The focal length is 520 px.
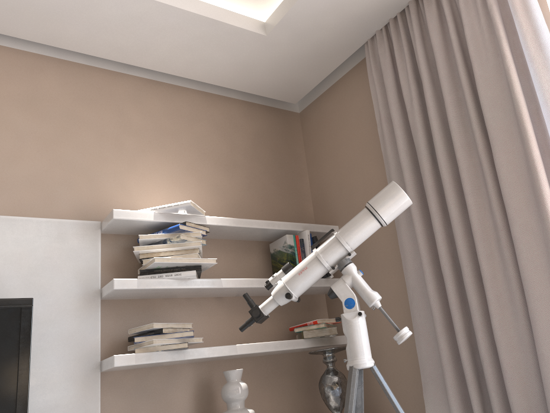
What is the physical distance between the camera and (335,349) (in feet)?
8.83

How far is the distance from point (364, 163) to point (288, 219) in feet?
2.02

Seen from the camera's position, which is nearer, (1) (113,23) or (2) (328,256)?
(2) (328,256)

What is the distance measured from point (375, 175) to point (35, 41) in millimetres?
1890

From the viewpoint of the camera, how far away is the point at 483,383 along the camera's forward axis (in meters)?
2.08

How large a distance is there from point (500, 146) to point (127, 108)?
1.99m

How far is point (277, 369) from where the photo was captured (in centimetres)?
290

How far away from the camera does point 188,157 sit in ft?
10.1

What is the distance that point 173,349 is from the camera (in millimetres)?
2393

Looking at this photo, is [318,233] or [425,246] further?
[318,233]

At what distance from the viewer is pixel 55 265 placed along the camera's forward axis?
2.46m

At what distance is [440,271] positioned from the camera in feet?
7.73

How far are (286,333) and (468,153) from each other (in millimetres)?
1466

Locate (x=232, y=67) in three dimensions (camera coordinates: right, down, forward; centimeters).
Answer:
(-25, -81, 307)

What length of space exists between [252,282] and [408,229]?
2.79 feet

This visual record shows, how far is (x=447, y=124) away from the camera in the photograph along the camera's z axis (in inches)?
94.3

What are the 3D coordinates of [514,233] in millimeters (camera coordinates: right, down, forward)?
(917, 105, 1921)

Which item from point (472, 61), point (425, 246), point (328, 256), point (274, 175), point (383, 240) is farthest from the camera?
point (274, 175)

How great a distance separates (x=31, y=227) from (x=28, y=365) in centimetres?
63

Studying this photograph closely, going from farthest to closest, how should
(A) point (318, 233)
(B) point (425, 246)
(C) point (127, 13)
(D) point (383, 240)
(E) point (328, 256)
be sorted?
(A) point (318, 233), (D) point (383, 240), (C) point (127, 13), (B) point (425, 246), (E) point (328, 256)

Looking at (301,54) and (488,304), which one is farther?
(301,54)

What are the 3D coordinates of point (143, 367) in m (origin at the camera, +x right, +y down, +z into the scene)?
(-0.61, 0.75, 2.53)

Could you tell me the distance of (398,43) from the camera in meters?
2.71
